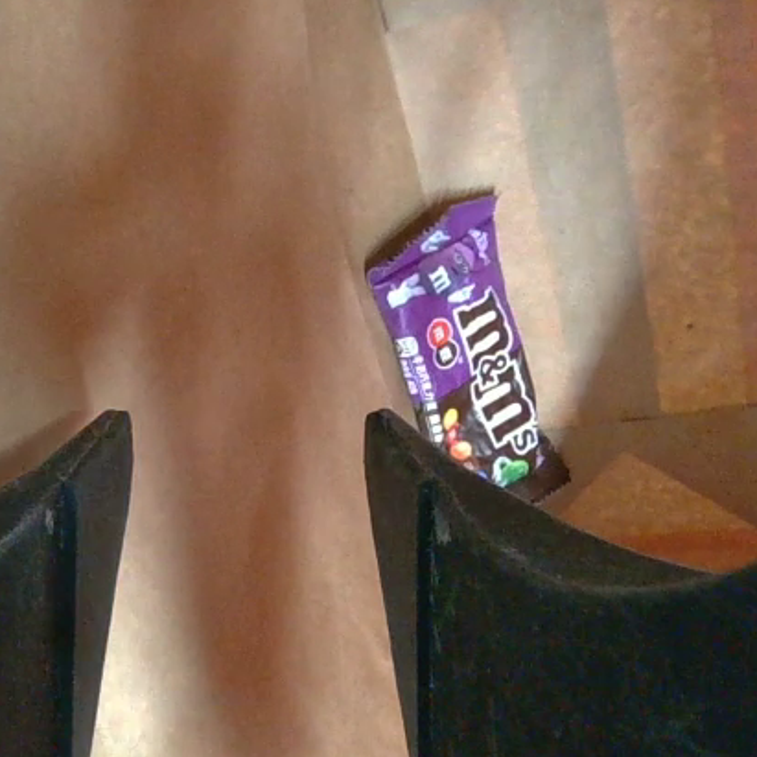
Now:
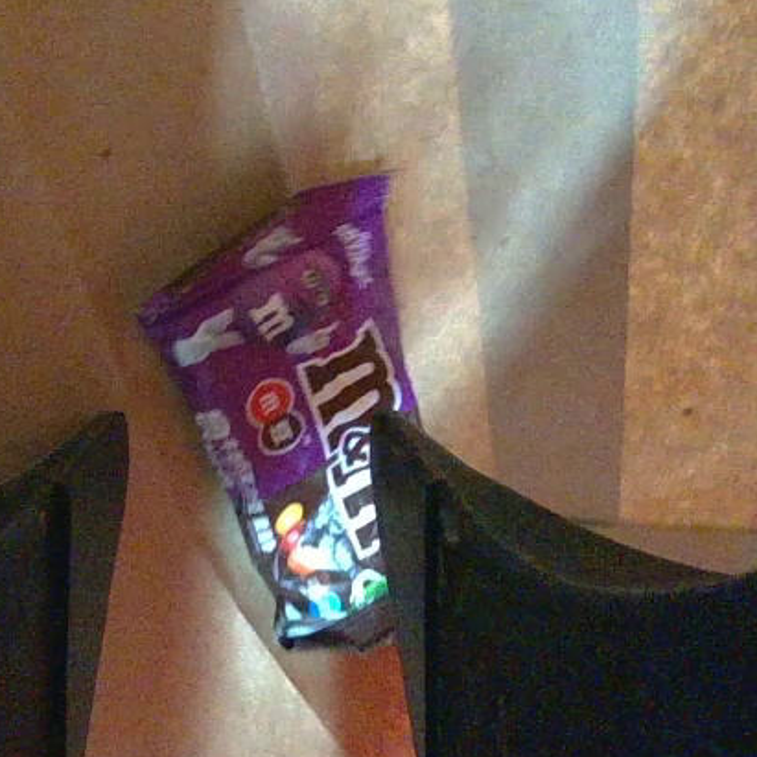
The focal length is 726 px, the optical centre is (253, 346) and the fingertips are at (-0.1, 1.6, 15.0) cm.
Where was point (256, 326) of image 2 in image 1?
[432, 284]
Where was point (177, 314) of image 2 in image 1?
[390, 276]
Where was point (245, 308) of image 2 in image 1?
[425, 273]
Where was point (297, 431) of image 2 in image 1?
[454, 354]
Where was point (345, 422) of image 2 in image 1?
[481, 351]
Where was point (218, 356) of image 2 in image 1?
[412, 301]
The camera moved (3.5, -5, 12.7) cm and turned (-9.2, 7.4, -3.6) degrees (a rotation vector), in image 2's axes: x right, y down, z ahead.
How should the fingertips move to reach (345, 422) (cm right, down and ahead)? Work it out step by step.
In image 1: (481, 351)
Lens distortion: small
With the camera's turn undone = (481, 351) rotated by (9.2, -7.4, 3.6) degrees = (386, 246)
Disparity in y = 246 - 422 = -176 px
Pixels from centre = 246 - 346 = -100 px
Depth = (focal length * move down - pixels from centre * move ahead) / disparity = (726 * (-5) - (-100) * 12.7) / (-176) = (-3630 - (-1270)) / (-176) = -2360 / (-176) = 13.4 cm
Right of the camera = (x - centre x) * depth / focal length = (345 - 253) * 13.4 / 726 = 1.7 cm
Down from the camera = (y - centre y) * depth / focal length = (422 - 346) * 13.4 / 726 = 1.4 cm
From the fingertips = (right, down, depth) - fingertips = (1.7, 1.4, 13.4) - (-0.1, 1.6, 15.0) = (1.8, -0.2, -1.6) cm
Between the fingers? maybe
